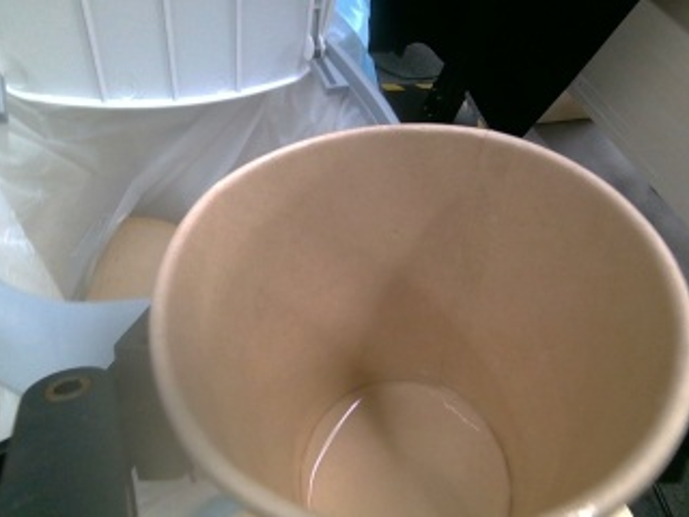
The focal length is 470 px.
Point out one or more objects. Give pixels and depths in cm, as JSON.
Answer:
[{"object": "cup", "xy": [429, 324], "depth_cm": 14.3}]

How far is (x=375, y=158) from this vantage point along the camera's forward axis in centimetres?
10.1

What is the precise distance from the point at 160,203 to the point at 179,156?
4.2cm

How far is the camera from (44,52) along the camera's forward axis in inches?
7.80

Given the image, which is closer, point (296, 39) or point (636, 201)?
point (296, 39)

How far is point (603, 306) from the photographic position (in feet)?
0.275

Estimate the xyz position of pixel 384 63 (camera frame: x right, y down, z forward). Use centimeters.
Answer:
(14.9, -72.9, 174.4)

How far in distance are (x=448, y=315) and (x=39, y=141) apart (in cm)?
20.6

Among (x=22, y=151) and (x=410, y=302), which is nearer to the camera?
(x=410, y=302)

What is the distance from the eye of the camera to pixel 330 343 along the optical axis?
0.457 ft

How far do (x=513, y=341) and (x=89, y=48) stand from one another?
0.212 m

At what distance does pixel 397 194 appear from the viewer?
11.0cm

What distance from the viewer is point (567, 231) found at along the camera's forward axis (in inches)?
3.53

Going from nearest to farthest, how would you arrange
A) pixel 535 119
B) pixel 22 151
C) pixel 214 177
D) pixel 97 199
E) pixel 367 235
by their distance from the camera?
pixel 367 235
pixel 22 151
pixel 97 199
pixel 214 177
pixel 535 119

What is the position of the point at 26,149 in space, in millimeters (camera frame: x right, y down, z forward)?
(-144, -49, 211)

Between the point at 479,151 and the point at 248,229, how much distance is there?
49mm

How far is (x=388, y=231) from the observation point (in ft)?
0.392

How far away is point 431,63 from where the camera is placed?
5.642ft
